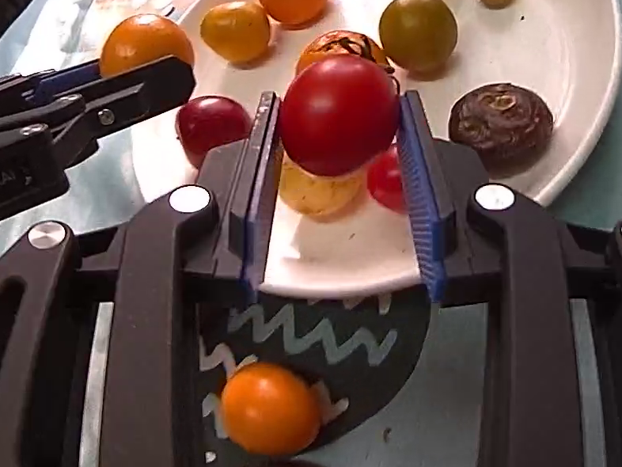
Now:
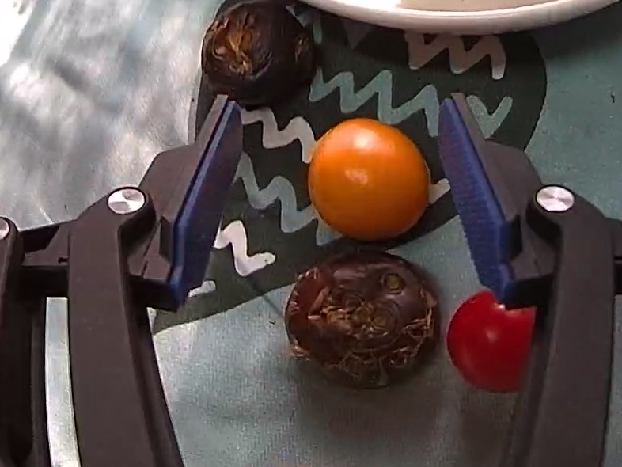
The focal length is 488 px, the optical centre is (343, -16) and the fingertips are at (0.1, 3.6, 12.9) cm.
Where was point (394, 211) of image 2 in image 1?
[292, 438]
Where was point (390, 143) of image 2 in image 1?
[282, 389]
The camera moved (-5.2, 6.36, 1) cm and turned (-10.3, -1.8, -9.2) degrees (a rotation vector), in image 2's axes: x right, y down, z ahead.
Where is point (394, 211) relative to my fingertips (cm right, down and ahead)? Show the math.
In image 1: (292, 438)
Lens distortion: too large to triangulate
Depth by eye ≈ 12.5 cm
Right of the camera ≈ 1.4 cm
Down from the camera ≈ 6.3 cm
From the fingertips = (right, down, depth) − fingertips = (1.4, 6.3, 12.5) − (0.1, 3.6, 12.9) = (1.3, 2.7, -0.4) cm
Between the fingers? no
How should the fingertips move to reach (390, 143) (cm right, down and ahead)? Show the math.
In image 1: (282, 389)
Lens distortion: too large to triangulate
Depth by eye ≈ 13.3 cm
Right of the camera ≈ 1.3 cm
Down from the camera ≈ 4.5 cm
From the fingertips = (right, down, depth) − fingertips = (1.3, 4.5, 13.3) − (0.1, 3.6, 12.9) = (1.2, 0.9, 0.4) cm
Between the fingers? yes
